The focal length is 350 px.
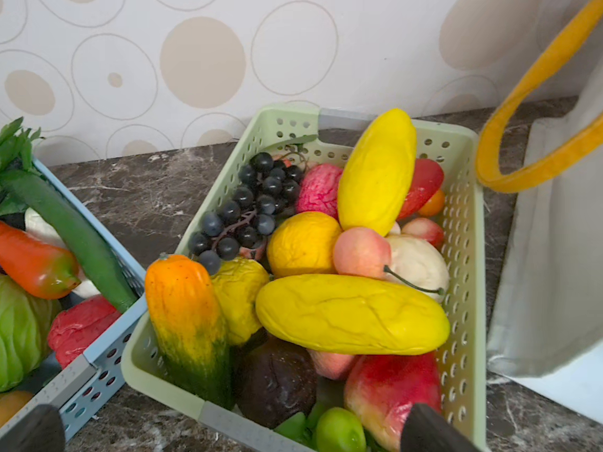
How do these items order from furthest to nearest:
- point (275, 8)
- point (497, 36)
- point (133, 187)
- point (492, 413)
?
point (497, 36) → point (133, 187) → point (275, 8) → point (492, 413)

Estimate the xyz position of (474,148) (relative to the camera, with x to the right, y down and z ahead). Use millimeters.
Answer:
(145, -63, 345)

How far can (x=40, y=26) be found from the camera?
0.343 meters

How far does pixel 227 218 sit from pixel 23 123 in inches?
14.24

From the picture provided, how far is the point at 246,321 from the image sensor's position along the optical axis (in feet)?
0.863

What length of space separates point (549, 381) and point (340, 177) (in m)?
0.205

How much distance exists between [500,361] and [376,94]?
1.066 feet

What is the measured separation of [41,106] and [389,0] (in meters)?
0.440

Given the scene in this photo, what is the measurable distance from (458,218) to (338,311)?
15.6cm

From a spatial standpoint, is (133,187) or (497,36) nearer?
(133,187)

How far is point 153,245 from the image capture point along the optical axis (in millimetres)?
369

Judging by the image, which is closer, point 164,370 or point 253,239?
point 164,370

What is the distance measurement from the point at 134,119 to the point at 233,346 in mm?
336

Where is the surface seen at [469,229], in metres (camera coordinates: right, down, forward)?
(0.123, 0.003, 0.301)

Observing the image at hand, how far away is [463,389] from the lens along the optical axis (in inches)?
9.26

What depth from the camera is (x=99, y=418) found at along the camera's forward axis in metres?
0.263

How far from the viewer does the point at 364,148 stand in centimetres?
31.3

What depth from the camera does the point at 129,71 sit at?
40.2cm

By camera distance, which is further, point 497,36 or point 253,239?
point 497,36

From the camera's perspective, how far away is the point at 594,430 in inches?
11.53

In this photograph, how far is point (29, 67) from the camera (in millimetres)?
369

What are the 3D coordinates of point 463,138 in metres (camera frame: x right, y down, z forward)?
(0.140, -0.074, 0.355)

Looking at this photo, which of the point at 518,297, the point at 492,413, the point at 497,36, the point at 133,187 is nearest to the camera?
the point at 492,413
